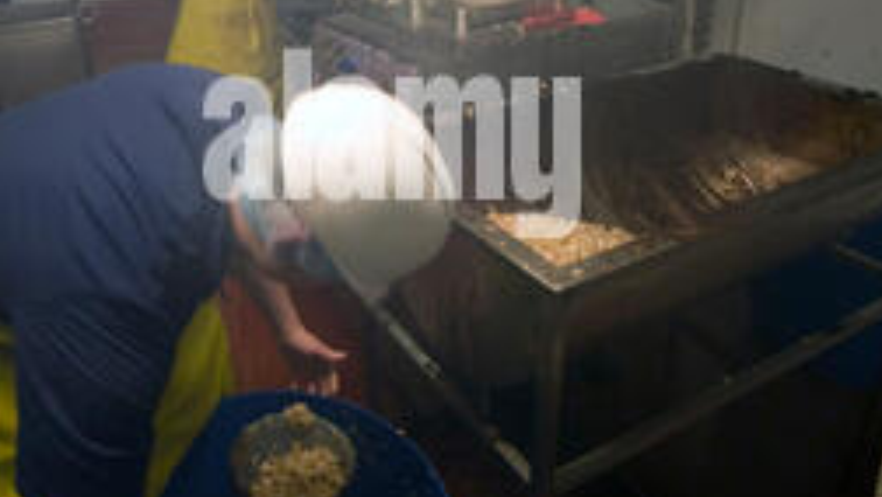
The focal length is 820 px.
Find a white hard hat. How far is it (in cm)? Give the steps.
Position in the image: (365, 183)
Edge pixels: (323, 85), (404, 274)
Size in pixels = √((404 - 323)² + (274 - 85)²) = 206 px
Physical size ≈ 24.2 cm
Distance = focal length · physical size / size in pixels = 820 · 24.2 / 206 = 96.3 cm
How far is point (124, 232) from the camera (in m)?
0.953
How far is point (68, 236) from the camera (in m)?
0.945
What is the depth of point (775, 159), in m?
1.759
